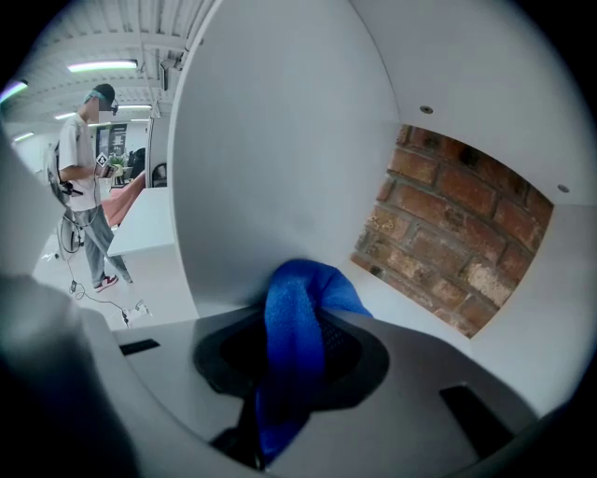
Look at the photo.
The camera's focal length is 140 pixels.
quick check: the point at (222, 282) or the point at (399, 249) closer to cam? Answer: the point at (222, 282)
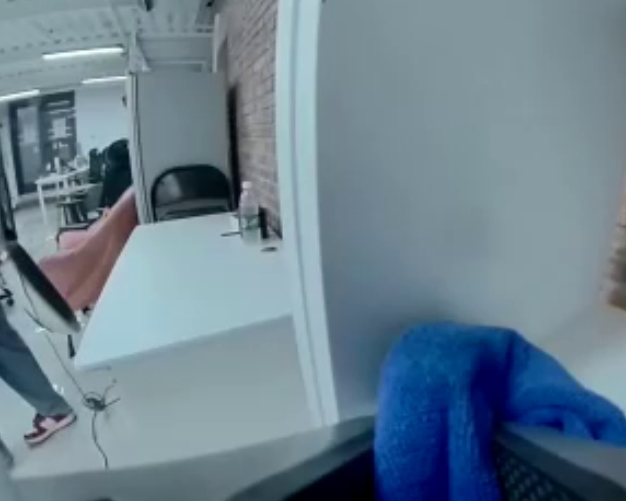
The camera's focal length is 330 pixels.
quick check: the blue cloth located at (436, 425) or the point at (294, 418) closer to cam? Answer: the blue cloth located at (436, 425)
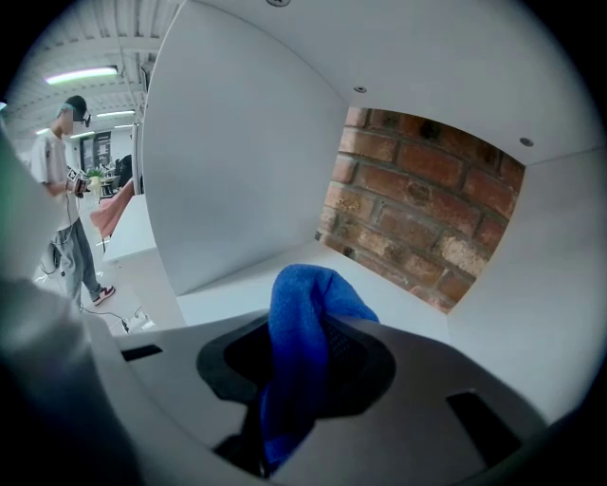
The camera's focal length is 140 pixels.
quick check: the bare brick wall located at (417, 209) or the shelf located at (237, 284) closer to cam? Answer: the shelf
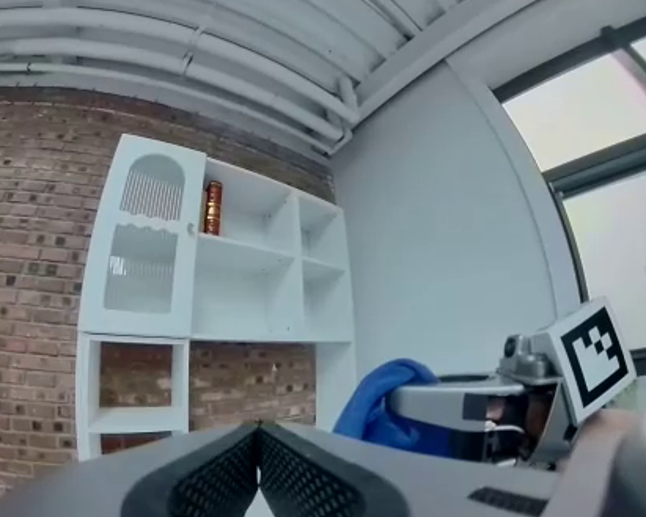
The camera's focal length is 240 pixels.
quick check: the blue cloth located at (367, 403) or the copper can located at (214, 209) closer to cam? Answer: the blue cloth
